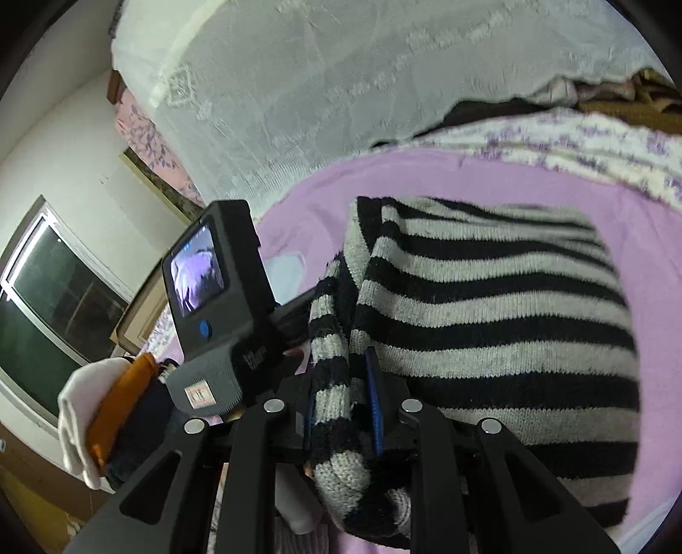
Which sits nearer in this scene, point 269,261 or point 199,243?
point 199,243

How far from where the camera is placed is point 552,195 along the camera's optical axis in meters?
0.21

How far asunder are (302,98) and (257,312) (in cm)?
60.3

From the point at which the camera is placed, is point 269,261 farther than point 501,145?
Yes

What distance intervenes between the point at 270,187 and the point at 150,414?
68.6 centimetres

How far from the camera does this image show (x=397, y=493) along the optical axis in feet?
0.22

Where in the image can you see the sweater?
[490, 324]

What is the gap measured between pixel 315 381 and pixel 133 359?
45.5cm

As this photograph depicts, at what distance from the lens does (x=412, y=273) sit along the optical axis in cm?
13.5

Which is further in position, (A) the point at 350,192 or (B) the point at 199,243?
(A) the point at 350,192

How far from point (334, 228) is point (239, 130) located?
504 millimetres

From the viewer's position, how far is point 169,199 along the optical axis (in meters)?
1.32

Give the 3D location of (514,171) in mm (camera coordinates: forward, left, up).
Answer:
(265, -224, 155)

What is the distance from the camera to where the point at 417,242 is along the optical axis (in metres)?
0.15

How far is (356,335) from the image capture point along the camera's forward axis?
0.11 metres

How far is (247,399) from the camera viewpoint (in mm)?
104

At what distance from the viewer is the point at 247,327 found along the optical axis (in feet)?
0.41

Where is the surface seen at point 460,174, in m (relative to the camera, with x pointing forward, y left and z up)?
(0.321, -0.166, 0.164)
